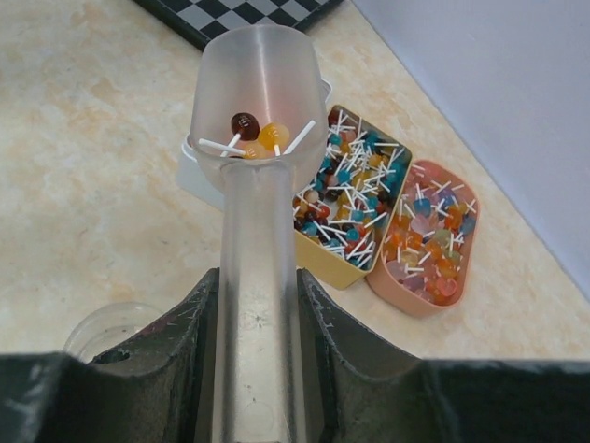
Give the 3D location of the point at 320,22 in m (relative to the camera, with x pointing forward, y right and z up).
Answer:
(0.638, 0.040, 0.313)

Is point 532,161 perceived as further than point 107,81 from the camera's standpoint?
Yes

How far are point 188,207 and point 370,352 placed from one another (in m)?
0.35

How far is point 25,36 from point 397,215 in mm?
454

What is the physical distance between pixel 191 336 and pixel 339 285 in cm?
33.7

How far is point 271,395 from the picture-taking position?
4.11 inches

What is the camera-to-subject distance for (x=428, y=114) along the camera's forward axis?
62.4 centimetres

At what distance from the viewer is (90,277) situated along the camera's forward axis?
33.4 cm

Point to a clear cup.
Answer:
(110, 328)

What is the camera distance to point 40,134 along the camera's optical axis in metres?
0.38

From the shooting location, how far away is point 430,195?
486 millimetres

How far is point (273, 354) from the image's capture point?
0.363ft

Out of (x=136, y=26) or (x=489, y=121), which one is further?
(x=489, y=121)

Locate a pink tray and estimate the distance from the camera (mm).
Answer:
(428, 241), 445 mm

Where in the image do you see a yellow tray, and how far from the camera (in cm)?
(348, 204), 45.1 cm

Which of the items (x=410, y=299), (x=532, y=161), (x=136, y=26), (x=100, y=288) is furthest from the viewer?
(x=532, y=161)

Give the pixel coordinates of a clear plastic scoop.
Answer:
[257,90]

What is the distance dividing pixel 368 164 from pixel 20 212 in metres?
0.36

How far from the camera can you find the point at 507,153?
1.990 ft

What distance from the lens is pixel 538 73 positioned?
0.55m

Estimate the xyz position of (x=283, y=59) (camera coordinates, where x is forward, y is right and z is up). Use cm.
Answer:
(20.0, -0.6, 8.0)
